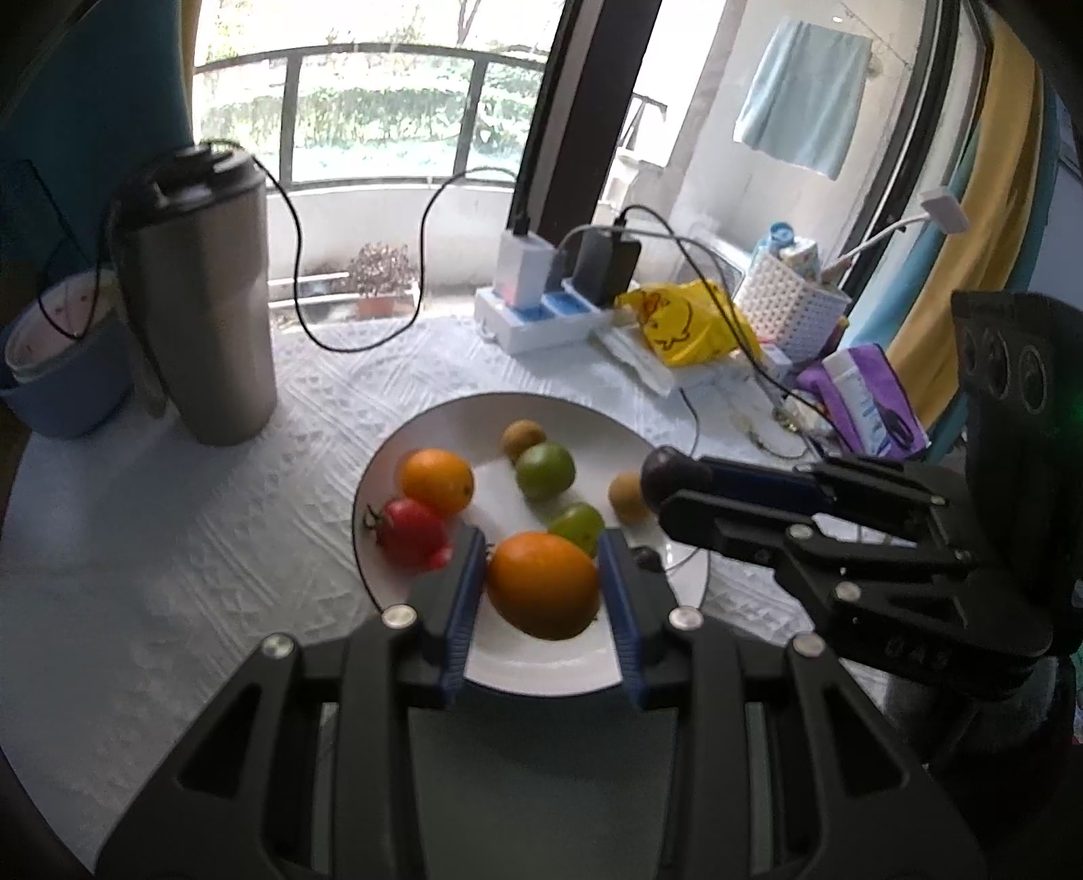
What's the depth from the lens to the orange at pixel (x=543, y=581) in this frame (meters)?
0.109m

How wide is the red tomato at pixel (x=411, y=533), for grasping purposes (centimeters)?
3.0cm

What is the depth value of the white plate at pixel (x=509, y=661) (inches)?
6.2in

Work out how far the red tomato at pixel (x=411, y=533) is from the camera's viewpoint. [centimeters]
17.1cm

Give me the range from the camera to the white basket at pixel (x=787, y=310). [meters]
0.366m

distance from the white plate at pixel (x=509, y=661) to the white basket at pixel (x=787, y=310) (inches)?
16.3in

